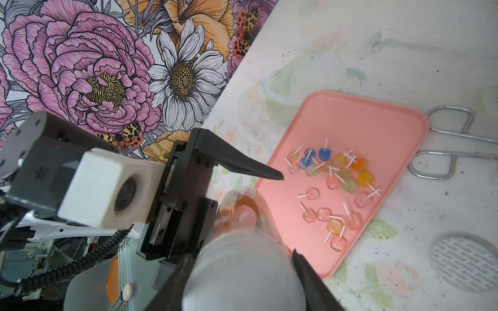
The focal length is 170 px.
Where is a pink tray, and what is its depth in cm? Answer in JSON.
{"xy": [350, 121], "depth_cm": 34.3}
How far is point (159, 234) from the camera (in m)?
0.154
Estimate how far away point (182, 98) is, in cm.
64.2
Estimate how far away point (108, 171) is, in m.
0.087
